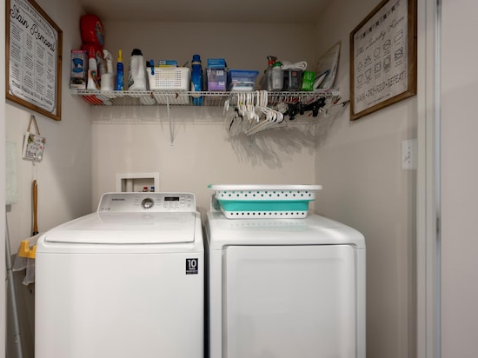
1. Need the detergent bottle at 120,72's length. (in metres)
0.23 m
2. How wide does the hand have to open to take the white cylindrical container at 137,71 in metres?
0.09 m
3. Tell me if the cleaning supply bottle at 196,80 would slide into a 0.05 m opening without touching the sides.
no
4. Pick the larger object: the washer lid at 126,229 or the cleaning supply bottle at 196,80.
the washer lid
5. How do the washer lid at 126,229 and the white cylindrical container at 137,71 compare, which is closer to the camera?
the washer lid
